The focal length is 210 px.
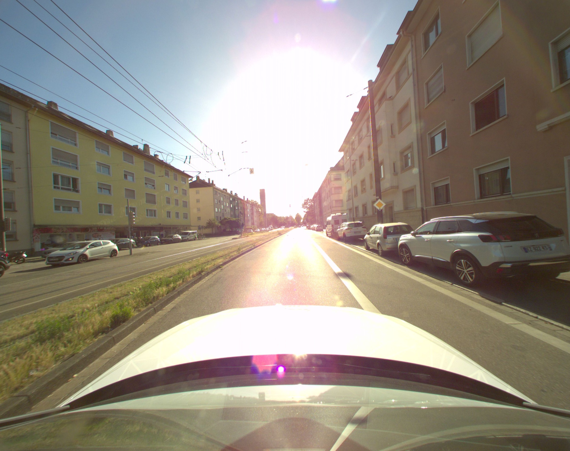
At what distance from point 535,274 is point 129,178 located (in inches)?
1730

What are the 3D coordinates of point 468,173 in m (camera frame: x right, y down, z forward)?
(8.73, -2.42, 10.37)

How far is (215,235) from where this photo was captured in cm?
6335

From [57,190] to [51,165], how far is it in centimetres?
260

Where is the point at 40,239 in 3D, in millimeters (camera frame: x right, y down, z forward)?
(-25437, 1516, 21807)

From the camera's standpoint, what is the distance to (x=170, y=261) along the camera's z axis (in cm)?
1089

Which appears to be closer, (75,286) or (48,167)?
(75,286)

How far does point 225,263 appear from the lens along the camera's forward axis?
8.87 m

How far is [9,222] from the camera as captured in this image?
56.9 ft

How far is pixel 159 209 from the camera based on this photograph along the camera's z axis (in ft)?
134

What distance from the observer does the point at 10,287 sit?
6982 mm

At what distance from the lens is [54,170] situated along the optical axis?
928 inches

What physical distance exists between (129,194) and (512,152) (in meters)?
42.7

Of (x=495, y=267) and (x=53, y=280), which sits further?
(x=53, y=280)

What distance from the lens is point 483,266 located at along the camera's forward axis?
461 centimetres

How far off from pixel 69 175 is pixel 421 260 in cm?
3577

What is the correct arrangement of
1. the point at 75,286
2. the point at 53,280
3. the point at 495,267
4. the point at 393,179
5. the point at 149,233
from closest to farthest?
the point at 495,267
the point at 75,286
the point at 53,280
the point at 393,179
the point at 149,233

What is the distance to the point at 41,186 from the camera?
2229 cm

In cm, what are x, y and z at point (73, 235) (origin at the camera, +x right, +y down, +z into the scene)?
(-2530, 134, 2509)

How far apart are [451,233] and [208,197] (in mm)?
69401

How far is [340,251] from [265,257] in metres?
4.40

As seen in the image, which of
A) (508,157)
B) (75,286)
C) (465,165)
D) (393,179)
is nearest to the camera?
(75,286)

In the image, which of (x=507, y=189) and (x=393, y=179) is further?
(x=393, y=179)
